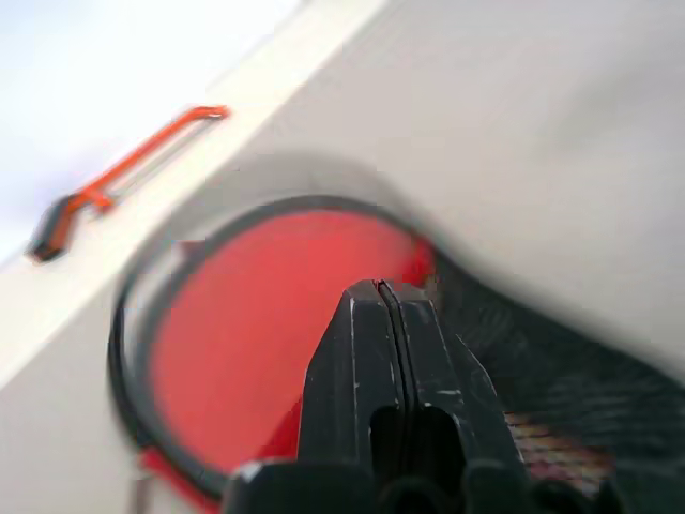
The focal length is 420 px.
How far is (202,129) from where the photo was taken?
0.469 meters

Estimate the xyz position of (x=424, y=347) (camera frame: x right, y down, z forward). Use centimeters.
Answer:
(1.3, 1.4, 6.8)

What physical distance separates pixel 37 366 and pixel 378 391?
32.7cm

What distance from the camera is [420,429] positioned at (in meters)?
0.061

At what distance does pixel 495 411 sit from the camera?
60 millimetres

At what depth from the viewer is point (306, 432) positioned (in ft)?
0.199

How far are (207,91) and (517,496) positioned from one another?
0.595m

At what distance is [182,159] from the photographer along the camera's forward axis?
436 millimetres

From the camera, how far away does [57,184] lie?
46.6 centimetres

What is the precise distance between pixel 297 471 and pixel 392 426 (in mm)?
16

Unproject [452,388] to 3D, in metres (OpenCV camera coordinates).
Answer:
(0.016, 0.019, 0.062)

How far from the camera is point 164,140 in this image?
47.7 cm

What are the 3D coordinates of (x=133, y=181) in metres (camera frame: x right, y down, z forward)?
(-0.226, -0.084, 0.453)

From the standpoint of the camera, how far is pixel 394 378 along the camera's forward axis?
0.062m

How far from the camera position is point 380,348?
2.63 inches

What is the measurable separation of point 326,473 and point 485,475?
2.0cm

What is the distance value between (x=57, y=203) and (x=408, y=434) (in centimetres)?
48.9
